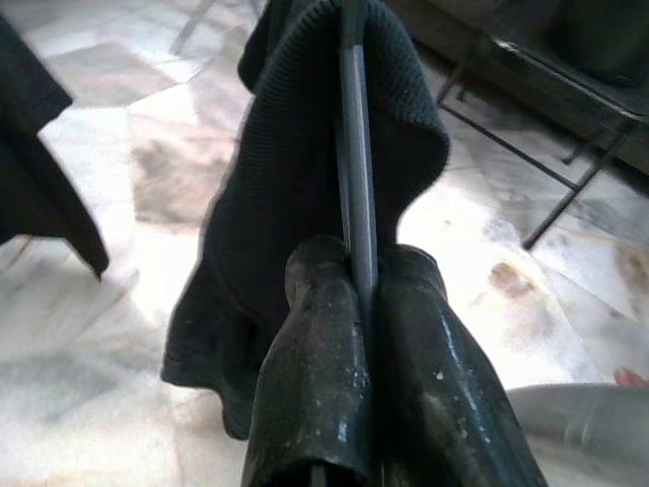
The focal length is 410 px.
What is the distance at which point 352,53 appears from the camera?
0.089 meters

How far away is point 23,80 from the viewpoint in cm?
37.9

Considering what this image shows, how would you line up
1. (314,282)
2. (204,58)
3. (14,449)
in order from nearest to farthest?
(314,282)
(14,449)
(204,58)

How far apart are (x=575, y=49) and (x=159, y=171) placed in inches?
37.77

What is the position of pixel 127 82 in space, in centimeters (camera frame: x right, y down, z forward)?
(-54.7, -43.8, 111.1)

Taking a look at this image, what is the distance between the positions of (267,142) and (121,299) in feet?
2.689

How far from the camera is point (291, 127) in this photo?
0.105 meters

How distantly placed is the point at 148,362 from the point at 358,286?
0.796 metres

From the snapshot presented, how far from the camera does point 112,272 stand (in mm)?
835

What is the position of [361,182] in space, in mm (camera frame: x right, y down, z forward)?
(7, -12, 84)

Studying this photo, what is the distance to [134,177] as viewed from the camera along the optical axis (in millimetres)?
960

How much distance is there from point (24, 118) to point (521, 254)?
107.0cm

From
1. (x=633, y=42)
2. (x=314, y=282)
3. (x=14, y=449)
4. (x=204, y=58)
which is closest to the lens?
(x=314, y=282)

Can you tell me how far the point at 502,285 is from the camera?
39.98 inches

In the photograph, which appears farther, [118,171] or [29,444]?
[118,171]

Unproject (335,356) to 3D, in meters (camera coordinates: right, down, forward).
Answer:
(0.001, 0.016, 0.058)

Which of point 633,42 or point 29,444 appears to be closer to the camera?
point 29,444

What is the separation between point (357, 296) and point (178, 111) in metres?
1.156

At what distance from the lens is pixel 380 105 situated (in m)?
0.096

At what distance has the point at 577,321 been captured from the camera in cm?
100.0

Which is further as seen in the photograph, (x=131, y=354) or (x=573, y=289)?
(x=573, y=289)

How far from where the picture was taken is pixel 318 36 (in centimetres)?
9.2
